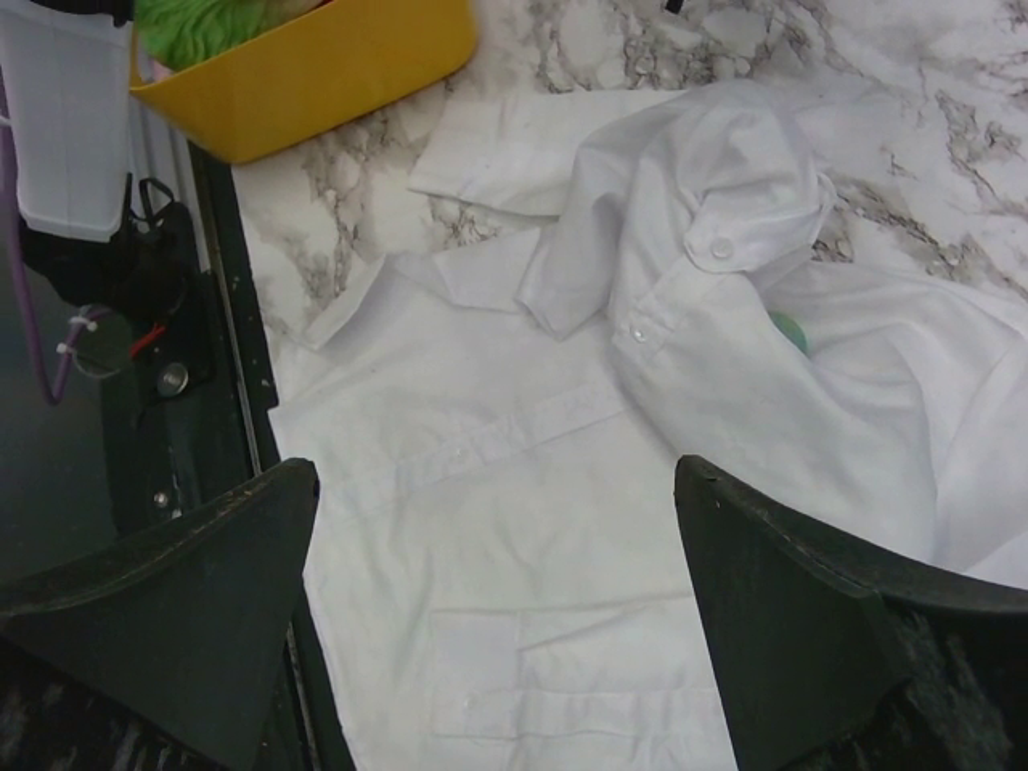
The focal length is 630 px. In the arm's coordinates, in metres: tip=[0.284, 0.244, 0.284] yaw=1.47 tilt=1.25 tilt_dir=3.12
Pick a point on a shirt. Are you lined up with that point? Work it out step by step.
Shirt: at (530, 386)
Going straight down, the gripper lands at: (611, 570)
Gap right in the image ≈ -0.048 m
Gap up in the image ≈ 0.126 m
Image right, in the arm's axes = (cos(yaw), sin(yaw)) = (cos(1.47), sin(1.47)) = (0.101, 0.995)
Image up, in the arm's axes = (-sin(yaw), cos(yaw)) = (-0.995, 0.101)
Move = gap right × image right + gap up × image up = -0.048 × (0.101, 0.995) + 0.126 × (-0.995, 0.101) = (-0.130, -0.035) m
Target = tip + move = (0.284, 0.244) + (-0.130, -0.035) = (0.154, 0.209) m
Distance to move = √((-0.130)² + (-0.035)²) = 0.135 m
Lined up (within 0.02 m)? 0.135 ≥ 0.02, so no
